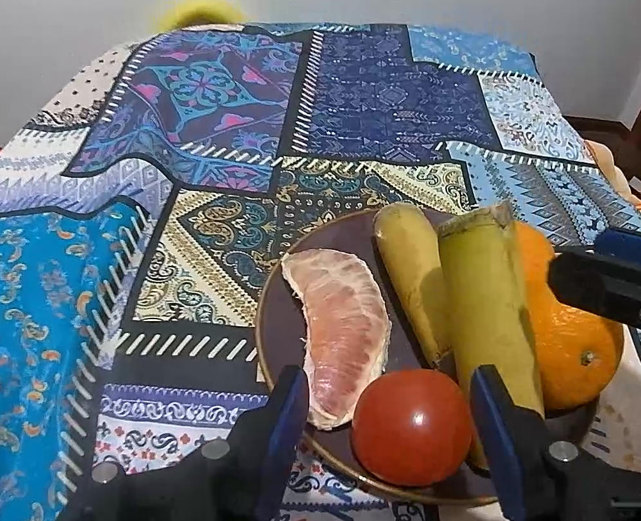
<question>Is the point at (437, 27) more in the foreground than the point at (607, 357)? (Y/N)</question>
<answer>N</answer>
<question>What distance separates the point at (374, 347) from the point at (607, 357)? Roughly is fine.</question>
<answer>11 centimetres</answer>
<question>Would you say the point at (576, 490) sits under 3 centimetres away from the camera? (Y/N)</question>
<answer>N</answer>
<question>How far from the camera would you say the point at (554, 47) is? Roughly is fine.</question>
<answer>126 centimetres</answer>
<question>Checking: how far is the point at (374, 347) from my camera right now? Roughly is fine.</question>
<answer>18 centimetres</answer>
